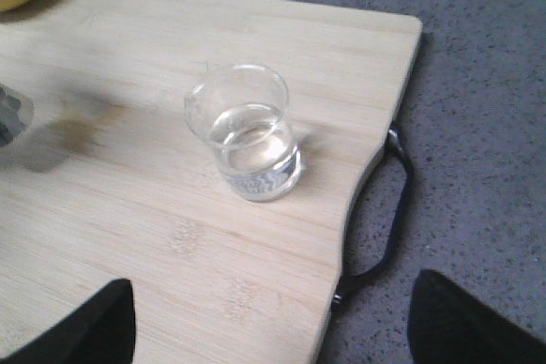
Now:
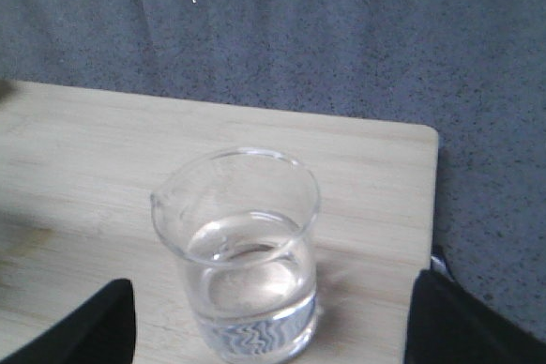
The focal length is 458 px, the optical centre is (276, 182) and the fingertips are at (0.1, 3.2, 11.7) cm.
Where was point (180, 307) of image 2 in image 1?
[213, 162]
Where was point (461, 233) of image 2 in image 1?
[423, 110]
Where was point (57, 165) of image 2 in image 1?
[122, 54]
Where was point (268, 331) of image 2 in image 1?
[265, 180]
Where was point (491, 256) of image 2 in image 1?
[441, 129]
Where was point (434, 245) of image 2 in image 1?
[393, 122]
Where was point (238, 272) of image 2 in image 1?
[243, 148]
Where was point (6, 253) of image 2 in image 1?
[96, 122]
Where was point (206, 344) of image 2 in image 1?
[229, 186]
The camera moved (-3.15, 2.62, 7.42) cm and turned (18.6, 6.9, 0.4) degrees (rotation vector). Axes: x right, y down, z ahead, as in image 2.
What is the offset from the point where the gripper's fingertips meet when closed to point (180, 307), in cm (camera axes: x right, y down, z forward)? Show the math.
Match in image 1: (213, 162)
Lens distortion: small
With the camera's turn undone = (213, 162) rotated by (-18.6, -6.9, -0.4) degrees = (152, 316)
Shift in x = 152 − 180 = -28 px
Pixels from centre = 152 − 276 = -124 px
Depth = (focal length × move right − pixels from centre × move ahead) ÷ shift = (458 × (-3.15) − (-124) × 7.42) ÷ (-28) = (-1442.7 − (-920.08)) ÷ (-28) = -522.62 ÷ (-28) = 18.7 cm
Right of the camera = (x − centre x) × depth ÷ focal length = (180 − 276) × 18.7 ÷ 458 = -3.9 cm
Down from the camera = (y − centre y) × depth ÷ focal length = (307 − 182) × 18.7 ÷ 458 = 5.1 cm
From the fingertips = (right, down, depth) − fingertips = (-3.9, 5.1, 18.7) − (0.1, 3.2, 11.7) = (-4.0, 1.9, 7.0) cm
Between the fingers? no
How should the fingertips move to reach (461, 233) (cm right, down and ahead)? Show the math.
Match in image 1: (423, 110)
Lens distortion: small
With the camera's turn undone = (423, 110) rotated by (-18.6, -6.9, -0.4) degrees = (364, 259)
Shift in x = 364 − 461 = -97 px
Pixels from centre = 364 − 276 = 88 px
Depth = (focal length × move right − pixels from centre × move ahead) ÷ shift = (458 × (-3.15) − 88 × 7.42) ÷ (-97) = (-1442.7 − 652.96) ÷ (-97) = -2095.66 ÷ (-97) = 21.6 cm
Right of the camera = (x − centre x) × depth ÷ focal length = (461 − 276) × 21.6 ÷ 458 = 8.7 cm
Down from the camera = (y − centre y) × depth ÷ focal length = (233 − 182) × 21.6 ÷ 458 = 2.4 cm
From the fingertips = (right, down, depth) − fingertips = (8.7, 2.4, 21.6) − (0.1, 3.2, 11.7) = (8.6, -0.8, 9.9) cm
Between the fingers? no
